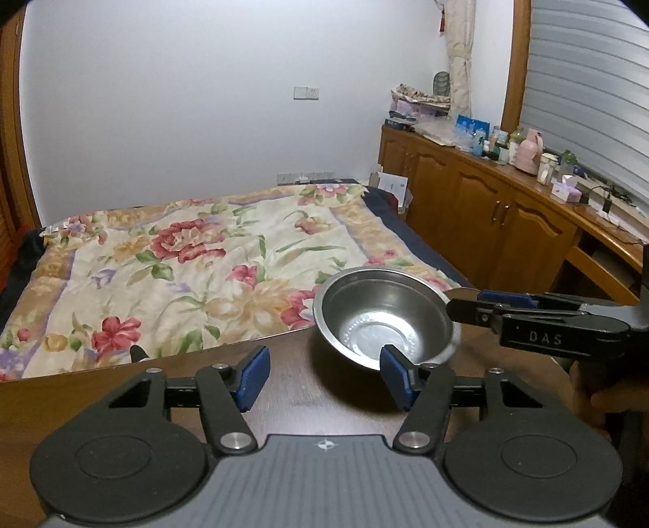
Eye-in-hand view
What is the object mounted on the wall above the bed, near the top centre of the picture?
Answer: It is a white wall switch panel.
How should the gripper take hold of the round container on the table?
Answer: It should close its fingers on either side of the thin rim and lift gently, keeping the container level.
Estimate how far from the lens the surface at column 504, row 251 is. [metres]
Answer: Roughly 1.22 metres from the viewpoint.
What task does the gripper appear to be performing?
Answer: Approaching a metal bowl, possibly to grasp it.
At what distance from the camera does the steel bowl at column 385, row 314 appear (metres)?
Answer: Roughly 0.30 metres from the viewpoint.
